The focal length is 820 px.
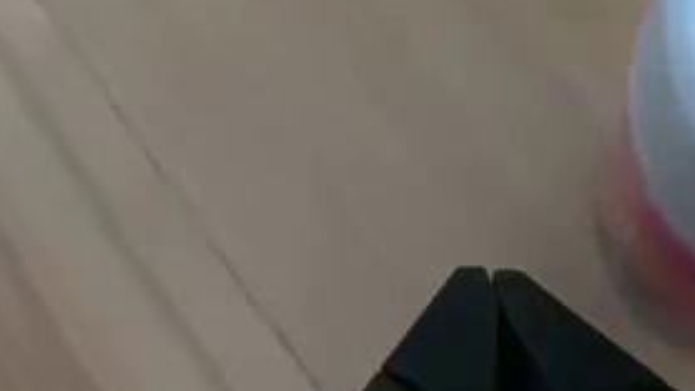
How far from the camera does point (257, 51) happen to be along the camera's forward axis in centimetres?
14.5

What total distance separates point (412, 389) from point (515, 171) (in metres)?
0.064

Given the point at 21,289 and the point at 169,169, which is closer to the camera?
the point at 169,169

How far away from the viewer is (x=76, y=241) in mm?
196

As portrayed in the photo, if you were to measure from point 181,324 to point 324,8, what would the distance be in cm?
8.1

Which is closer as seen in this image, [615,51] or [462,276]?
[462,276]

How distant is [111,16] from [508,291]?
96 millimetres

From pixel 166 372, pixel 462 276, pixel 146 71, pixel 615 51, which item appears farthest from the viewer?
pixel 166 372

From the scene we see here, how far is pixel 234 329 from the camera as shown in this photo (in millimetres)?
182

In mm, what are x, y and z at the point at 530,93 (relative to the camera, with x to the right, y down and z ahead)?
(30, -17, 130)

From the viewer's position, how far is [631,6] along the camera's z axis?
12.9 cm

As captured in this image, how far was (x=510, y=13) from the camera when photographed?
0.440ft

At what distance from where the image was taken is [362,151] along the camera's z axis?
0.136 m

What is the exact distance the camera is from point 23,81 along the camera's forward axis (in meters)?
0.210

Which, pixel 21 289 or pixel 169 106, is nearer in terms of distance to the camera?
pixel 169 106

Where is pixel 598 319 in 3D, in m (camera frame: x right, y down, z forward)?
(0.038, 0.019, 0.121)

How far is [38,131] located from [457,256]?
0.123 meters

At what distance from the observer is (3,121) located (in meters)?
0.209

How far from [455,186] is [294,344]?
0.036 metres

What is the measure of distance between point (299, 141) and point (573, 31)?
0.162 ft

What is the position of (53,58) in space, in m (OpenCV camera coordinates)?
(-0.073, -0.034, 0.209)

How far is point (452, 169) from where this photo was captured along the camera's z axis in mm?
131

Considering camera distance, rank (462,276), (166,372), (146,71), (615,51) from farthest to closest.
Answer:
(166,372)
(146,71)
(615,51)
(462,276)
